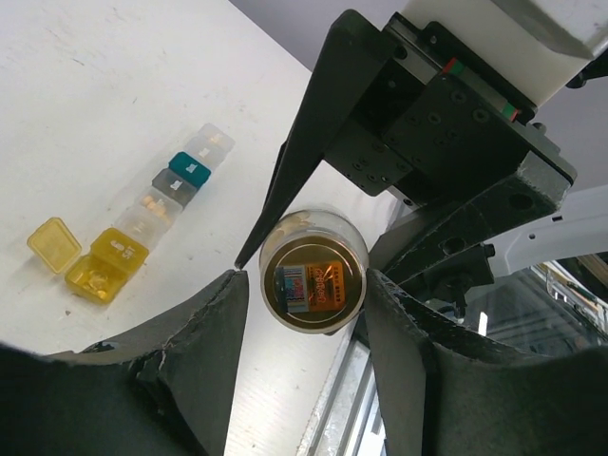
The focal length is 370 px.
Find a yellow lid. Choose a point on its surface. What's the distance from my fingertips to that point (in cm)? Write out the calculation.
Where the fingertips would meet: at (304, 276), depth ≈ 14.9 cm
Yellow lid: at (51, 241), depth ≈ 27.5 cm
Forward = object depth - fingertip depth = 27.5 - 14.9 = 12.6 cm
Right of the fingertips ≈ -18.9 cm
Down from the fingertips ≈ -1.0 cm
Total distance = sqrt(forward^2 + right^2 + down^2) = sqrt(12.6^2 + (-18.9)^2 + (-1.0)^2) = 22.7 cm
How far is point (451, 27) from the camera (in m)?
0.125
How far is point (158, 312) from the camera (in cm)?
33.1
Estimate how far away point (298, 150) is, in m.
0.156
